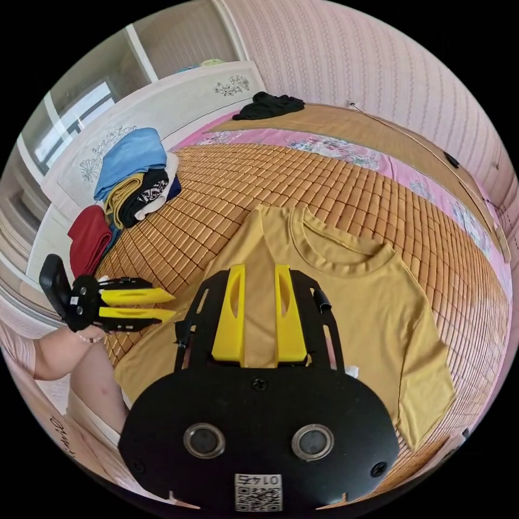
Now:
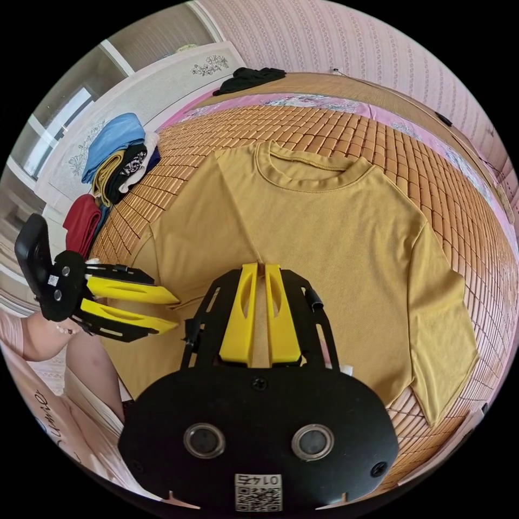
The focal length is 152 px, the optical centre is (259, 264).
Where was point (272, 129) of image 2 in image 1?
[303, 186]
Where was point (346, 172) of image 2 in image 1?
[372, 258]
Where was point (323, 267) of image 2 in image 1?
[345, 348]
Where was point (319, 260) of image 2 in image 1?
[344, 342]
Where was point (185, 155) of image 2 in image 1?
[211, 196]
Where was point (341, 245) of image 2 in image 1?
[361, 329]
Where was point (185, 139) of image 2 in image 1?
[208, 172]
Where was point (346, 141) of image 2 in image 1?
[374, 215]
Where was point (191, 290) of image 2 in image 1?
hidden
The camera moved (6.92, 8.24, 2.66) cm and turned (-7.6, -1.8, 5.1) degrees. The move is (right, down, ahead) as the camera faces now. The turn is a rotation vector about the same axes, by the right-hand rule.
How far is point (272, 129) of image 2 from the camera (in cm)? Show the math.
Same point in image 1: (303, 186)
Lens distortion: too large to triangulate
Estimated depth ≈ 28.1 cm
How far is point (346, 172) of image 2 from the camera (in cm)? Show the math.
Same point in image 1: (372, 258)
Lens distortion: too large to triangulate
Estimated depth ≈ 18.5 cm
